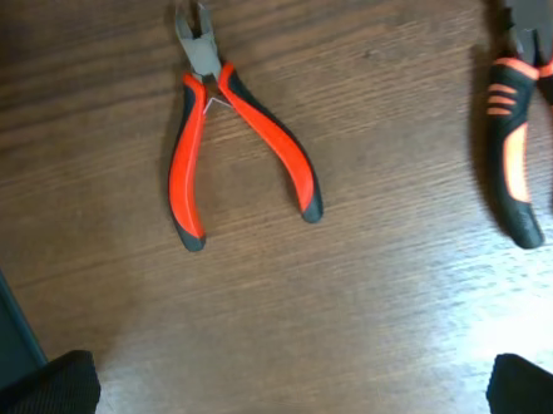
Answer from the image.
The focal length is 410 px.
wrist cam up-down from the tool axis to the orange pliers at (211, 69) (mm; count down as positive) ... -59
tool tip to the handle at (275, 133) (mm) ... 118
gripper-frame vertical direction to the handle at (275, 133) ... up
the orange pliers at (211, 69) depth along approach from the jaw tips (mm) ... 119
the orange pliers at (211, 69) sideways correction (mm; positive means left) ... 36
